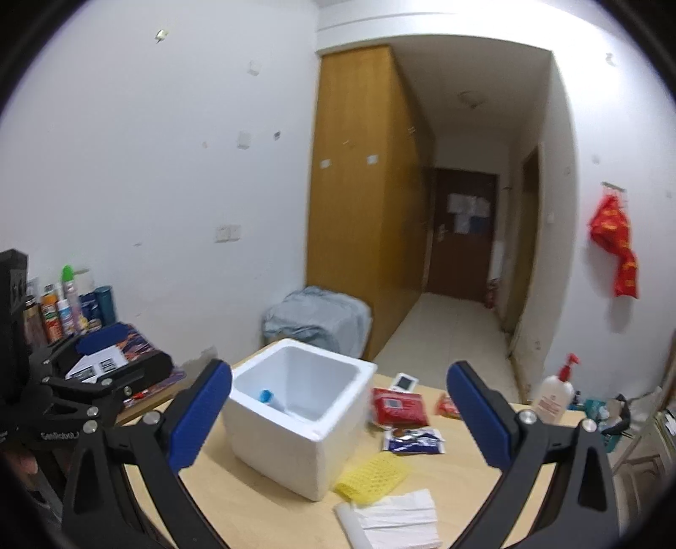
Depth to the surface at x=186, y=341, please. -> 1.13 metres from the camera.
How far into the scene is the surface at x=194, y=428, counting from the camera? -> About 0.07 metres from the camera.
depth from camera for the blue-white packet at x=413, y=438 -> The depth is 0.39 metres.
